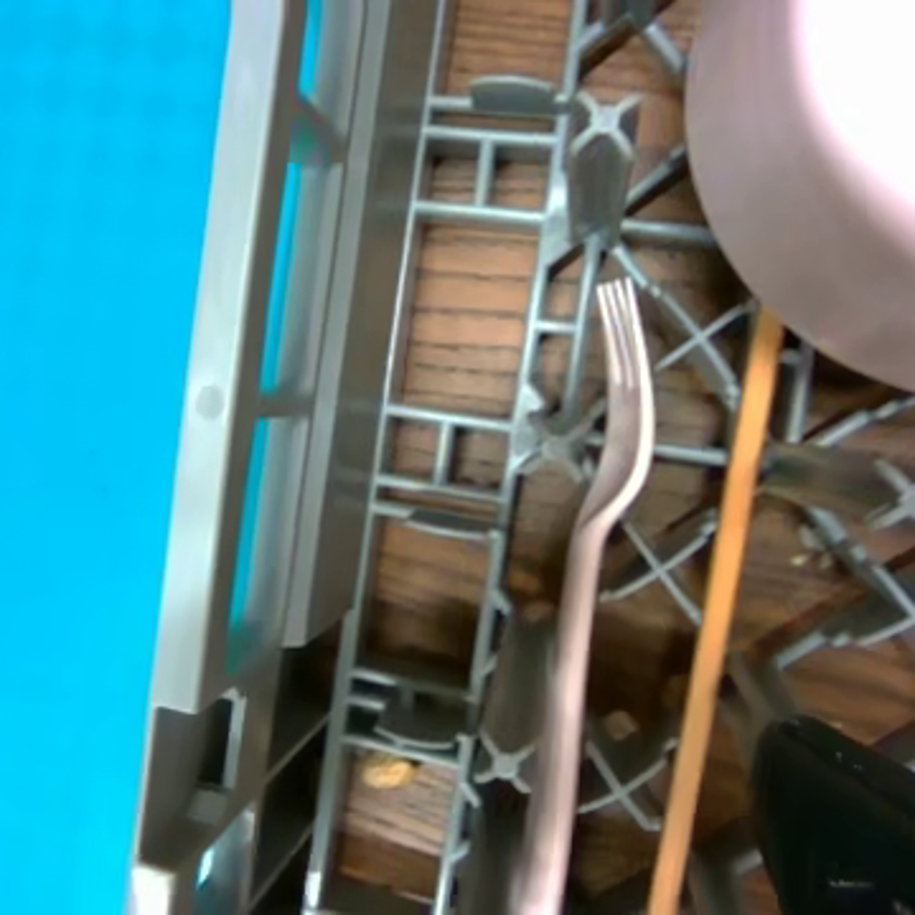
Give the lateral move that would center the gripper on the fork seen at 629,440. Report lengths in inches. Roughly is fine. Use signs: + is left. -2
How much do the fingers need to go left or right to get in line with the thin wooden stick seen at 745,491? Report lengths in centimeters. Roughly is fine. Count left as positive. -9
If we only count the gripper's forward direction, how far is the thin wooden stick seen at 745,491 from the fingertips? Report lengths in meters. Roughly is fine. 0.09
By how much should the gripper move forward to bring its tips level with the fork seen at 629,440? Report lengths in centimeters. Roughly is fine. 9
